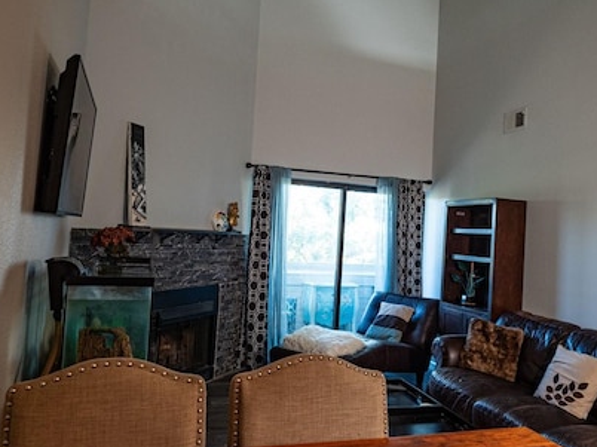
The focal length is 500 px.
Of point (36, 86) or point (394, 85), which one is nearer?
point (36, 86)

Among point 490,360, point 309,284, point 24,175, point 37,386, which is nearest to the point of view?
point 37,386

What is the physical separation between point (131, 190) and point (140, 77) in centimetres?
99

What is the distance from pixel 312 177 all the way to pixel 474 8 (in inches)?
100

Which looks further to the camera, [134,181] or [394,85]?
[394,85]

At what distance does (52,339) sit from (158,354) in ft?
4.06

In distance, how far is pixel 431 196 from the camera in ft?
19.1

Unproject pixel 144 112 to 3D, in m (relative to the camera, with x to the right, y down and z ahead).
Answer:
(-1.33, -0.98, 4.44)

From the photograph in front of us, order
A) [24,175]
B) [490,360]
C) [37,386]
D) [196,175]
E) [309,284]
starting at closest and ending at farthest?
[37,386]
[24,175]
[490,360]
[196,175]
[309,284]

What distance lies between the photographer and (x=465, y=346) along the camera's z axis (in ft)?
13.0

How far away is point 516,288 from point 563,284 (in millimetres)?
480

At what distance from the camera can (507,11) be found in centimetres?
474

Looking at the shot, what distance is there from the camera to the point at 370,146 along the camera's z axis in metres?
5.72

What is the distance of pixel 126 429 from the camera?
1.36 m

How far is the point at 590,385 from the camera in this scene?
296cm

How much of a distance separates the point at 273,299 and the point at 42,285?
268 centimetres

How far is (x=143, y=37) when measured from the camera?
4.37 metres

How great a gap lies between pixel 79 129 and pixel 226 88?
2584 mm

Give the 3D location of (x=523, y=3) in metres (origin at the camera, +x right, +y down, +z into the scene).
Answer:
(2.12, -2.07, 4.52)

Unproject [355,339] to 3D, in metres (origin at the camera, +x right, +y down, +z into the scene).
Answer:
(0.56, 1.12, 4.87)

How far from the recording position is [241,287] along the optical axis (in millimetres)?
5258

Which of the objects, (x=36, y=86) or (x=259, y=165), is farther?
(x=259, y=165)

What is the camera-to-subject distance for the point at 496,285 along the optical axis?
14.2 feet
